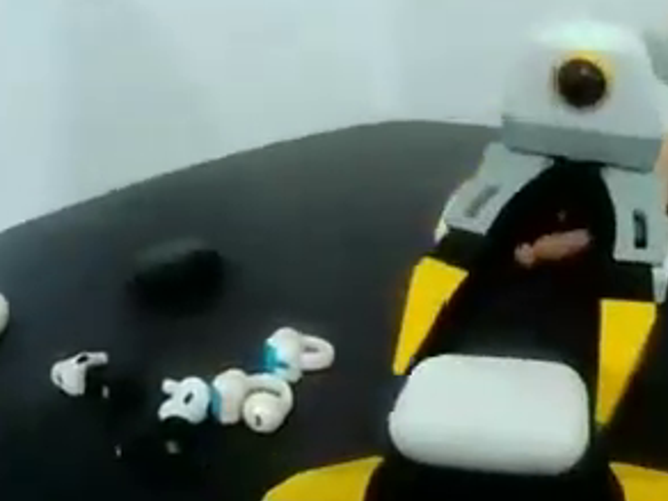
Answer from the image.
**Relative to the camera, is the spot at (191,124) nearer than the spot at (138,362)? Reply YES or NO.**
NO.

**What distance separates the spot at (172,296) from the camera, in inches?**
Its depth is about 10.3in.

**Find the distance between the spot at (316,275) and the camera. Report lengths in inches.**
About 10.6in from the camera.

**Give me the depth of the spot at (300,385). Report lengths in inches.**
Close to 7.1in.

**In this image, which is closer: the spot at (374,403) or the spot at (467,120)?**
It's the spot at (374,403).

**Estimate how far the spot at (316,275) lies from the spot at (467,120) in the physical scene. Report lengths in inches.**
About 23.0in.

**distance the spot at (300,385) and the spot at (374,403)
Report lengths in inches.**
Around 1.2in, point to point.

